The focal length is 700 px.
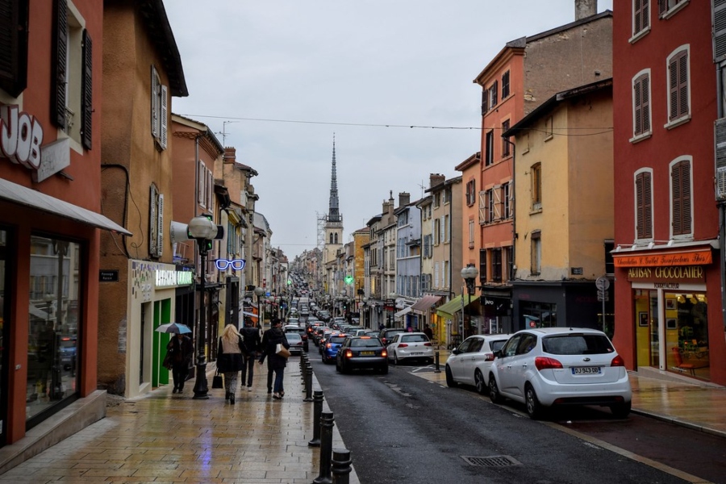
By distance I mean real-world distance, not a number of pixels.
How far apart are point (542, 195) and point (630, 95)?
24.1ft

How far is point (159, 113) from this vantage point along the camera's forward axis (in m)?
17.3

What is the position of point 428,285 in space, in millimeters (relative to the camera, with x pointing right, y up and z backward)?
(4683, -3132, -50062)

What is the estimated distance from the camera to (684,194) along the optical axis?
17.4m

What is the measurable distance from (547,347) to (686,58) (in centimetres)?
926

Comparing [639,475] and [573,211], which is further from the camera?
[573,211]

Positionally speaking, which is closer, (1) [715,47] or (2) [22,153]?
(2) [22,153]

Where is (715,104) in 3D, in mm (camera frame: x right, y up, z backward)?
(8008, 3128, -15984)

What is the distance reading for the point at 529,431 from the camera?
1140 cm

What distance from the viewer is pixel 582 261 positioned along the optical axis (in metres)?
24.7

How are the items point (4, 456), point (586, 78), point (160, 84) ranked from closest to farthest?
1. point (4, 456)
2. point (160, 84)
3. point (586, 78)

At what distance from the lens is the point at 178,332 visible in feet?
51.9

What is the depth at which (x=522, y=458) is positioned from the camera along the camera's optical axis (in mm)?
9289

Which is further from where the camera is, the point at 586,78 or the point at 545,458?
the point at 586,78

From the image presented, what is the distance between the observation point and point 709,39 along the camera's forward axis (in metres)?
16.2

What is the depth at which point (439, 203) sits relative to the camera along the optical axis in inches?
1837

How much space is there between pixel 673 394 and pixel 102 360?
39.5 ft

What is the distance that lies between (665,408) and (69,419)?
407 inches

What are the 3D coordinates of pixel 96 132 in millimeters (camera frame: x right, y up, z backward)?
(-4431, 1816, -11680)

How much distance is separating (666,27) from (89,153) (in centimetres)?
1475

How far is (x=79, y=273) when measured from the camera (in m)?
11.2

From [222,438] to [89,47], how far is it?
20.8ft

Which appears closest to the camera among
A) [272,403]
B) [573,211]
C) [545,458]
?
[545,458]
